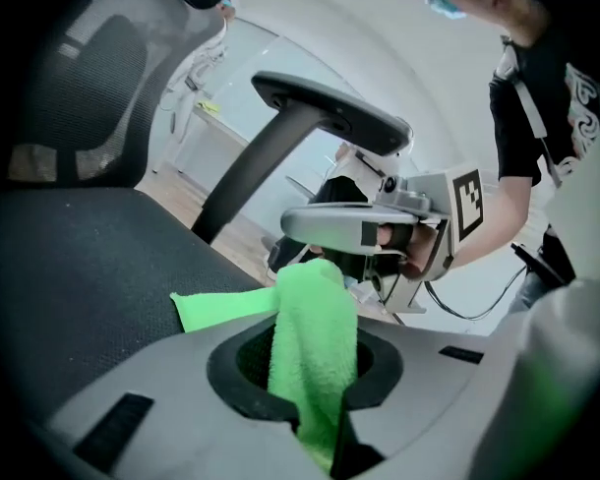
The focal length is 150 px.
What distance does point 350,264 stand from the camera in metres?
0.156

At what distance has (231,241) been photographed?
1.135 m

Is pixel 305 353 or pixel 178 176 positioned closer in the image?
pixel 305 353

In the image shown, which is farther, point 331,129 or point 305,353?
point 331,129

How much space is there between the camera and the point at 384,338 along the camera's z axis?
0.199ft

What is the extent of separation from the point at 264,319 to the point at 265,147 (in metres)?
0.218

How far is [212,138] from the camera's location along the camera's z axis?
1.329 metres

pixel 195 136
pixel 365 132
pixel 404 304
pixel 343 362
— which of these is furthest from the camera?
pixel 195 136

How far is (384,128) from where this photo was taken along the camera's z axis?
0.157 meters

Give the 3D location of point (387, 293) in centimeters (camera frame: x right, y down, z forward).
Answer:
(8.9, 5.5, 13.5)

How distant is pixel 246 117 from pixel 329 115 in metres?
1.980

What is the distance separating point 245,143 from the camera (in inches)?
41.23

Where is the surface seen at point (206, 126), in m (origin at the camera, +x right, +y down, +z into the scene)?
(-1.057, -1.270, 1.263)

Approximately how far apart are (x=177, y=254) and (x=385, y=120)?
0.299m

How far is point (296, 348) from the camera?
0.078 m

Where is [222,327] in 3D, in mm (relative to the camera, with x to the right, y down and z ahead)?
(-47, 53, 77)

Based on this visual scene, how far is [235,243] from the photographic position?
1.152 metres

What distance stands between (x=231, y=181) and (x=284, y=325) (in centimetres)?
21.3

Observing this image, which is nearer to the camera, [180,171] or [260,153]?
[260,153]

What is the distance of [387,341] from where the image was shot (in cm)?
5.8

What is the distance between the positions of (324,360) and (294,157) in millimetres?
1936

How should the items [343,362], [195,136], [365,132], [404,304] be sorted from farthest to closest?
[195,136]
[365,132]
[404,304]
[343,362]
